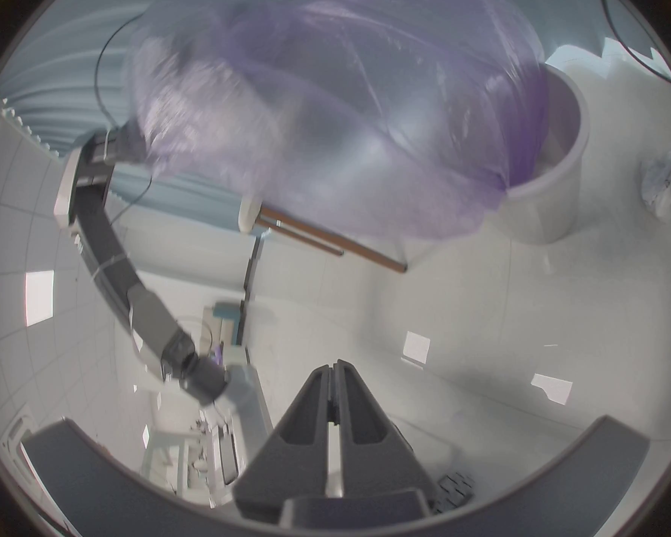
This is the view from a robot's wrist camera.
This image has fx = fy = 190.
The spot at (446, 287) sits 0.426 m from the camera.
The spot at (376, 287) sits 0.646 m from the camera.
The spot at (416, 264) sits 0.522 m from the camera.
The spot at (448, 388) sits 0.346 m from the camera.
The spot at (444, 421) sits 0.326 m from the camera.
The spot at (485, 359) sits 0.303 m from the camera.
